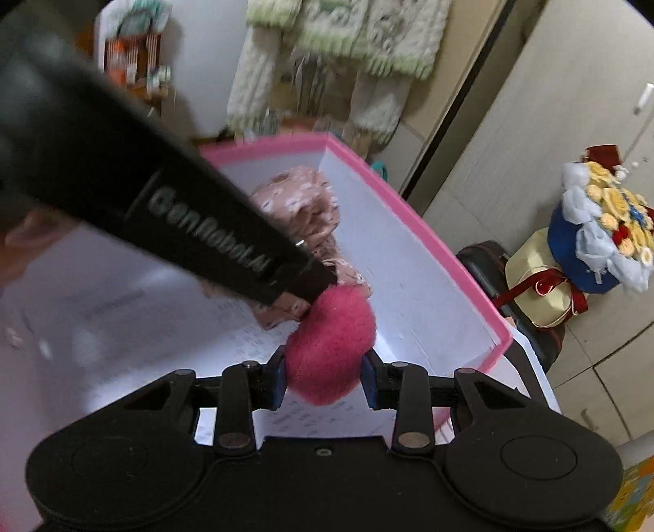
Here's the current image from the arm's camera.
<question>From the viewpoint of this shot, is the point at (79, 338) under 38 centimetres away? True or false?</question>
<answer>true</answer>
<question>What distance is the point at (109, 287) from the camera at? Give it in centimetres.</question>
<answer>20.6 centimetres</answer>
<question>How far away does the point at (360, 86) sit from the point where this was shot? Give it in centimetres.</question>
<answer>88.0 centimetres</answer>
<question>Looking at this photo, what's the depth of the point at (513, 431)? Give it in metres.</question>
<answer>0.053 metres</answer>
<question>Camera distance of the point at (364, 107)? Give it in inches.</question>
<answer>36.7 inches</answer>
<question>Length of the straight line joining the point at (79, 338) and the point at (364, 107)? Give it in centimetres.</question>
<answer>105.3 centimetres</answer>
